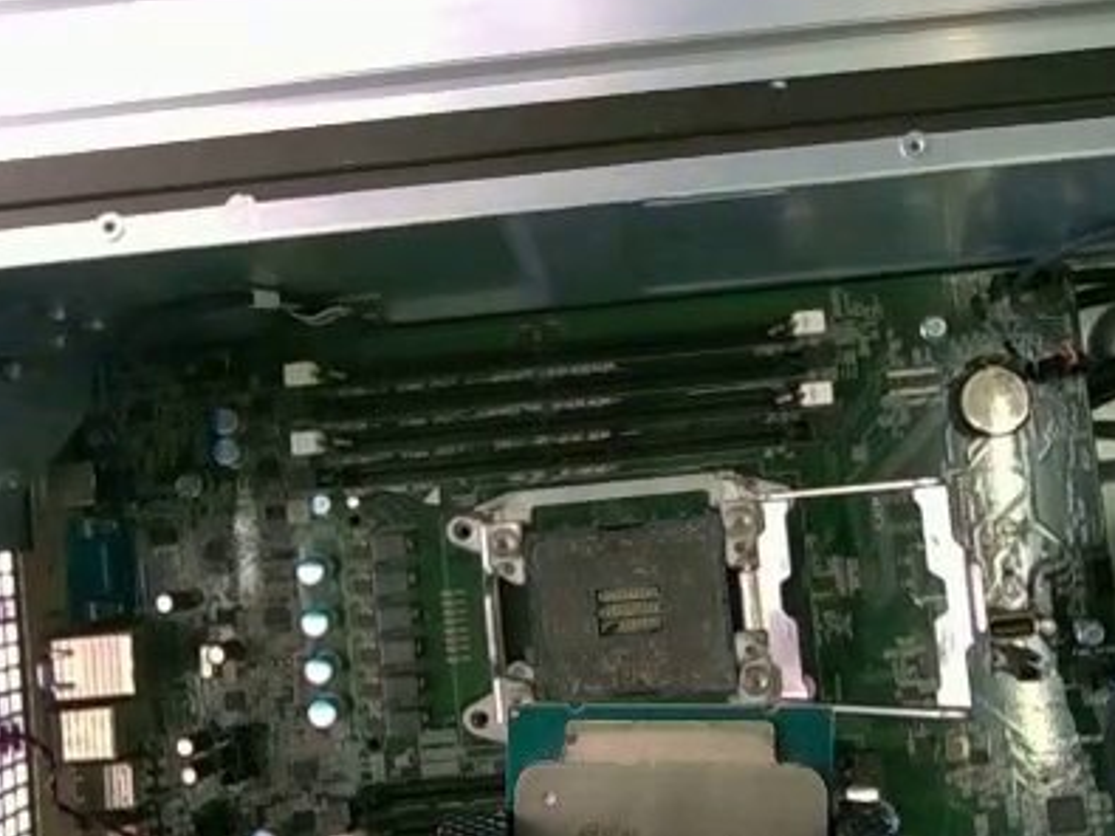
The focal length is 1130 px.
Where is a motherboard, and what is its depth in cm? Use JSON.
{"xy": [357, 535], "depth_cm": 33.4}
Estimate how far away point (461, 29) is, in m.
0.365
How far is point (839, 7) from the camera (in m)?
0.362
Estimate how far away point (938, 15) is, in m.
0.361
